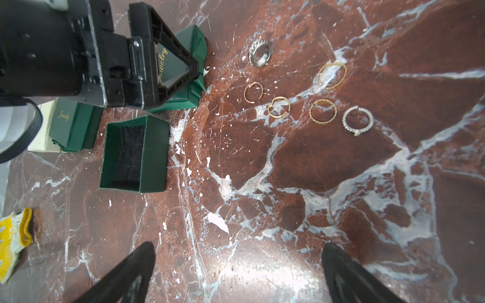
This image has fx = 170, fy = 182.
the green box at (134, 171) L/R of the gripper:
Left
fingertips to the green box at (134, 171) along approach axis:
0.121 meters
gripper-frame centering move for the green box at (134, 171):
Left 0.131 meters and down 0.029 meters
